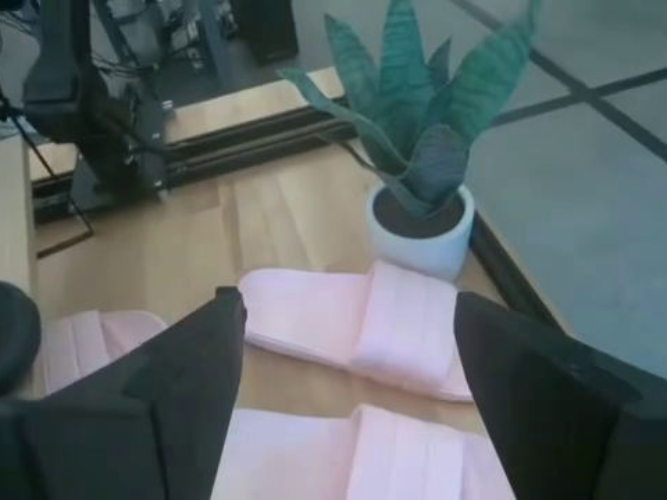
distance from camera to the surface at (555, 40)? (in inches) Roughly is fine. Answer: Approx. 95 in
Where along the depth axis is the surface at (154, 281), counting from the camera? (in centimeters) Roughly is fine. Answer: Approx. 49 cm
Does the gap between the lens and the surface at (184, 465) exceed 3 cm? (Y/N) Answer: Y
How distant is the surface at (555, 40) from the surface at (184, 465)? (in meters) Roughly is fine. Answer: Approx. 2.86 m
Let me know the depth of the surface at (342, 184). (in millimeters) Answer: Approx. 558 mm
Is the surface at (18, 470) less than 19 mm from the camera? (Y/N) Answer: N
